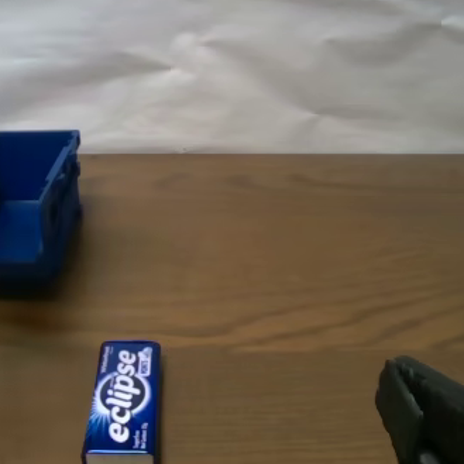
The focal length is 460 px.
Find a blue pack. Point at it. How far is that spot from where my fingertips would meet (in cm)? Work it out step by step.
Where the fingertips would meet: at (169, 356), depth ≈ 9.9 cm
Blue pack: at (121, 429), depth ≈ 24.4 cm
Forward = object depth − fingertip depth = 24.4 − 9.9 = 14.5 cm
Right of the fingertips ≈ -2.5 cm
Down from the fingertips ≈ 8.3 cm
Straight-line distance = √(forward² + right² + down²) = √(14.5² + (-2.5)² + 8.3²) = 16.9 cm
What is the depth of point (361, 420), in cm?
27.5
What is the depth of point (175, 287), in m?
0.384
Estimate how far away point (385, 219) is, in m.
0.477
